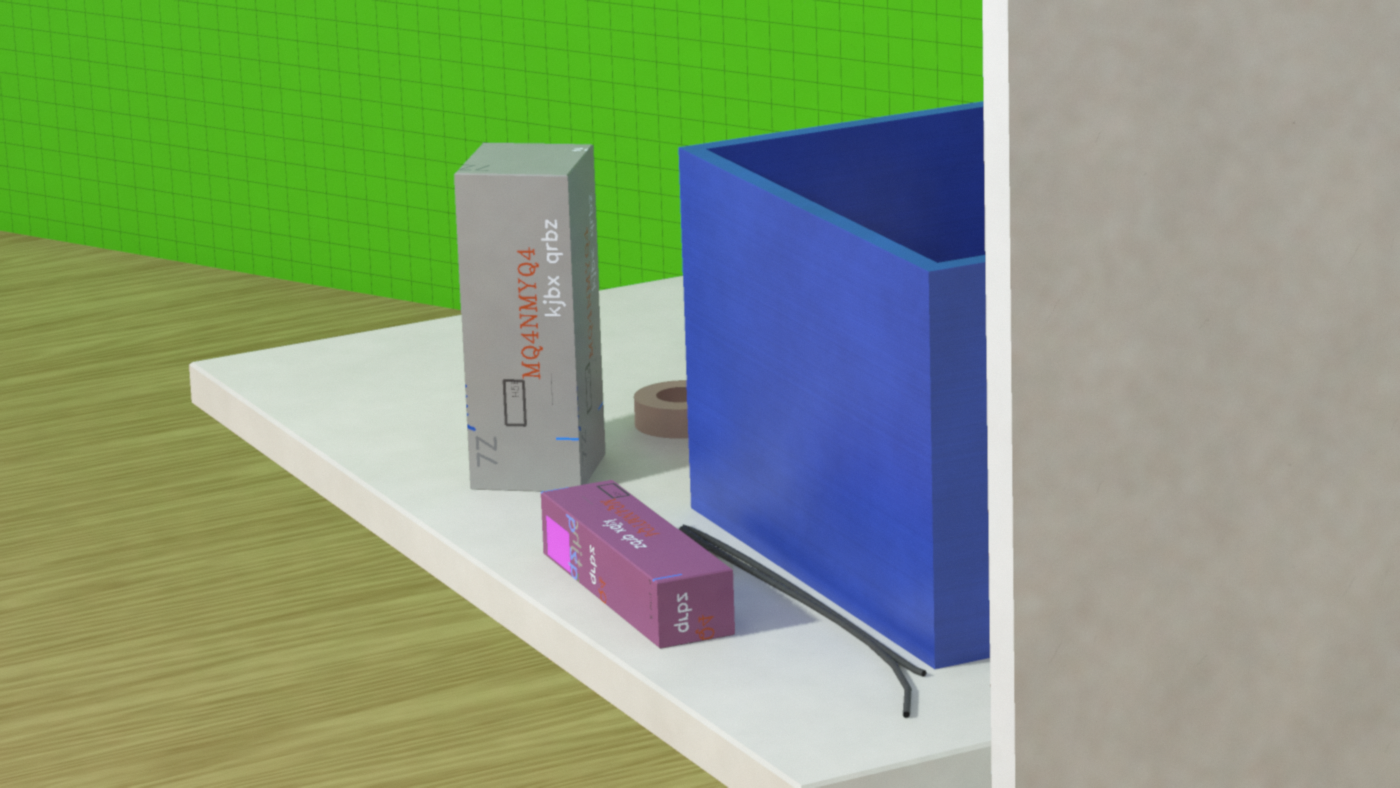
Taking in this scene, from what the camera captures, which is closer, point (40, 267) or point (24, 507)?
point (24, 507)

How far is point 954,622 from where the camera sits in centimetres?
226.5

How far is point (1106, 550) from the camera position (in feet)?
6.217

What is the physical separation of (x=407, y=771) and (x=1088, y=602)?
2.313 metres

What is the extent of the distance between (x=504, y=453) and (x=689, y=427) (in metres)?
0.123

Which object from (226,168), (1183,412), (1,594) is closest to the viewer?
(1183,412)

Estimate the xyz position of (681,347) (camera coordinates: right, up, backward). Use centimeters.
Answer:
(-1.2, 3.1, -283.3)

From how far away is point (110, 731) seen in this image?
4.270m

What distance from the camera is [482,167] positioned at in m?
2.521

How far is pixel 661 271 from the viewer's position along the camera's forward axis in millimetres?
5426

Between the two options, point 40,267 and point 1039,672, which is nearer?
point 1039,672

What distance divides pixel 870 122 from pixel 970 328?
309 millimetres

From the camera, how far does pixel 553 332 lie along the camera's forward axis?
252.9 cm

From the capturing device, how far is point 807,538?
7.828 ft

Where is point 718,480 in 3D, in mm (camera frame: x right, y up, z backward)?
(11, -50, -2484)

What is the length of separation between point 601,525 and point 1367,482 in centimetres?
56.4

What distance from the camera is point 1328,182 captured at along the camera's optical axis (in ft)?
6.231

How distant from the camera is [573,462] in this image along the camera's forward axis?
255.2cm

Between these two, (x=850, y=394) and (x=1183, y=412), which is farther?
(x=850, y=394)

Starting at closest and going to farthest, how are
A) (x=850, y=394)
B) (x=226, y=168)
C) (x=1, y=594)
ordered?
1. (x=850, y=394)
2. (x=1, y=594)
3. (x=226, y=168)

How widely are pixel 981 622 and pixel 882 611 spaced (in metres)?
0.066

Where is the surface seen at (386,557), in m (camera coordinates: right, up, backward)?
(-0.347, -0.181, -4.731)

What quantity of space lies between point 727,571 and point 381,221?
3.402m
